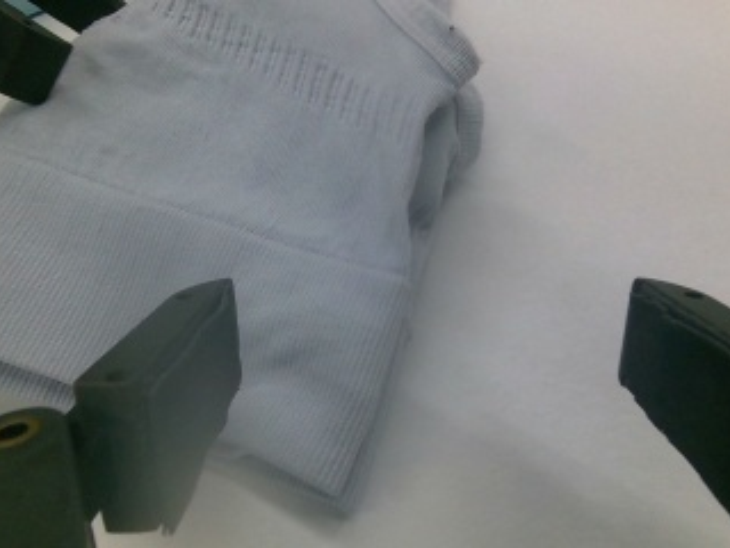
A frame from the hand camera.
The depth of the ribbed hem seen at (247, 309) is 13.4 cm.
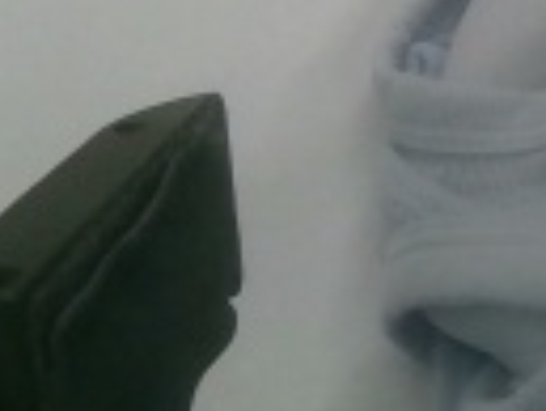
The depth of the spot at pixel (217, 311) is 9.4 cm.
